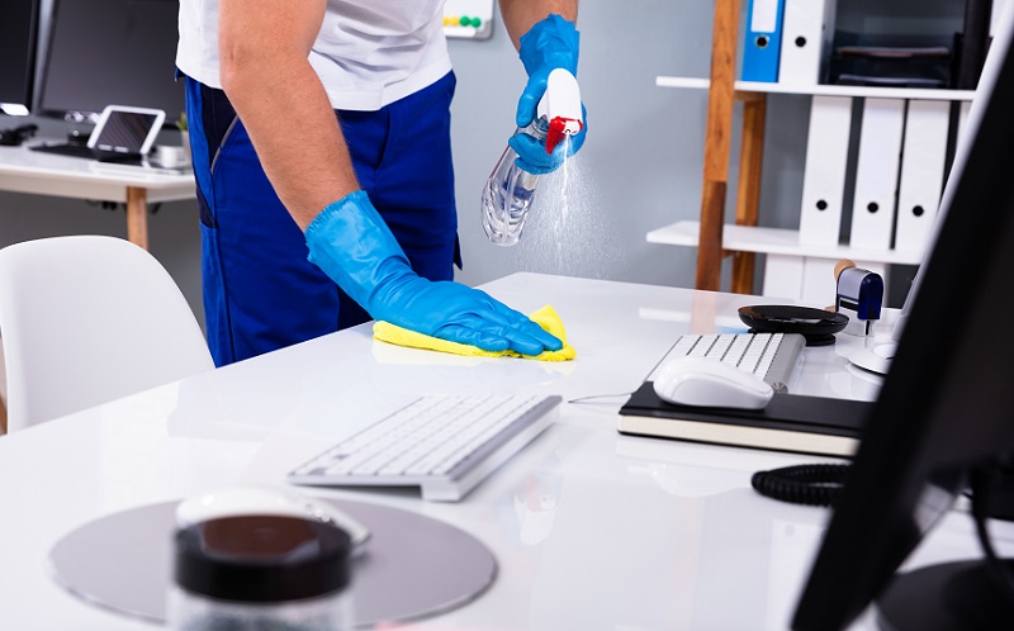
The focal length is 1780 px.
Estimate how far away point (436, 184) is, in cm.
230.5
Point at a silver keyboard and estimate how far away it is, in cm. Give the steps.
Position in the image: (432, 445)
Edge pixels: (290, 480), (554, 414)
Span in pixels = √((554 - 290)² + (480 - 414)²) = 272 px
Physical span ≈ 22.2 cm
Depth = focal length · physical span / span in pixels = 1780 · 22.2 / 272 = 145.3 cm
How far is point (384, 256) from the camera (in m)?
1.924
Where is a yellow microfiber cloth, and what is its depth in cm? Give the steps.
Position in the image: (474, 351)
Edge pixels: (373, 336), (576, 351)
Span in pixels = √((576 - 373)² + (351 - 336)²) = 204 px
Physical span ≈ 21.9 cm
Depth = focal length · physical span / span in pixels = 1780 · 21.9 / 204 = 191.1 cm
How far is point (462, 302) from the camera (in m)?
1.891
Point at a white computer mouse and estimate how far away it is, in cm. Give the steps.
Position in the image: (268, 507)
Edge pixels: (184, 499), (364, 525)
Span in pixels = √((364 - 184)² + (525 - 499)²) = 182 px
Physical span ≈ 12.4 cm
Depth = focal length · physical span / span in pixels = 1780 · 12.4 / 182 = 121.3 cm
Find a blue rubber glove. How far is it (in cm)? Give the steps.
Position in the image: (407, 292)
Edge pixels: (308, 226), (554, 350)
Span in pixels = √((554 - 308)² + (350 - 226)²) = 275 px
Physical span ≈ 29.8 cm
Depth = focal length · physical span / span in pixels = 1780 · 29.8 / 275 = 192.9 cm
